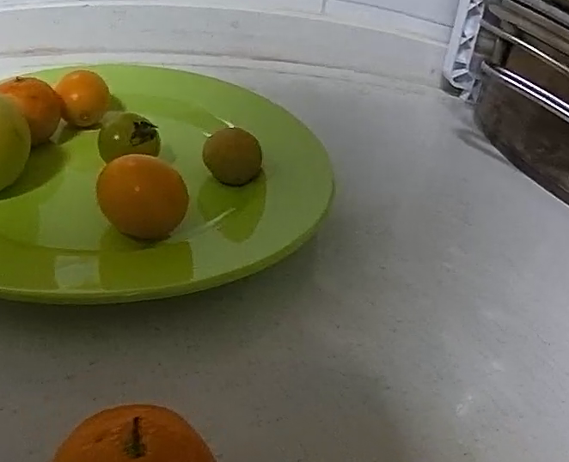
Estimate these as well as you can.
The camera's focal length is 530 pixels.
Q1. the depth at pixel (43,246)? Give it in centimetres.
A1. About 18.6 cm.

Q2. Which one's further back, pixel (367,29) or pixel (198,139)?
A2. Pixel (367,29).

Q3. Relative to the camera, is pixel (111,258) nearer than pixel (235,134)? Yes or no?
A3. Yes.

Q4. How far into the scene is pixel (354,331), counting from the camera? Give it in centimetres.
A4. About 19.5 cm.

